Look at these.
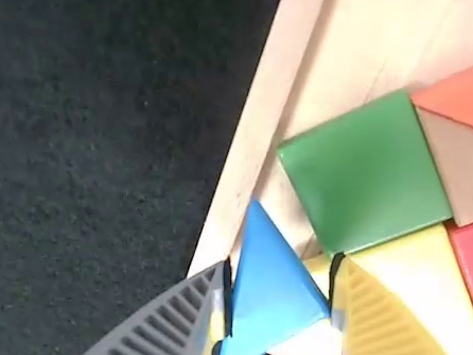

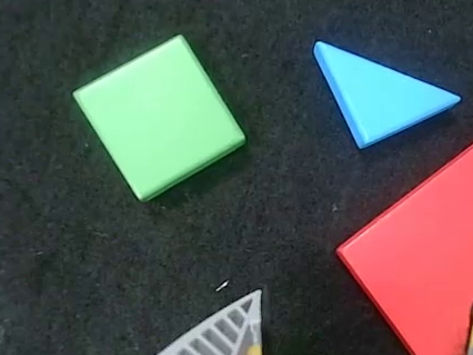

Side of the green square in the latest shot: left.
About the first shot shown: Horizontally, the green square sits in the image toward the right.
